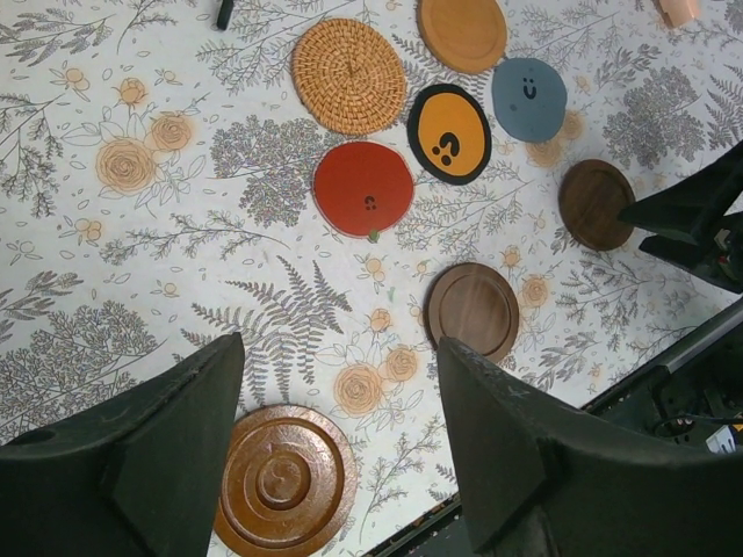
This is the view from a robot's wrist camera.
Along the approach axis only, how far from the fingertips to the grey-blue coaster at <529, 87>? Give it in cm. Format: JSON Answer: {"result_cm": 36.6}
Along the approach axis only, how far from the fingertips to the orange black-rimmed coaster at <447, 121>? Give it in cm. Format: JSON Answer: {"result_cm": 31.0}
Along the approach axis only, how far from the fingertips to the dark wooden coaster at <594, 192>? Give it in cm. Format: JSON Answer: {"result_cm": 29.4}
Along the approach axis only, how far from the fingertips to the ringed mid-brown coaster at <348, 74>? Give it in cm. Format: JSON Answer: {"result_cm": 31.4}
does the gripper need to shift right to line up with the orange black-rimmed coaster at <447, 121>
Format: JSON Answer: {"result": true}
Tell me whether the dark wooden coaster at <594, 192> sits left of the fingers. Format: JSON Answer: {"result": false}
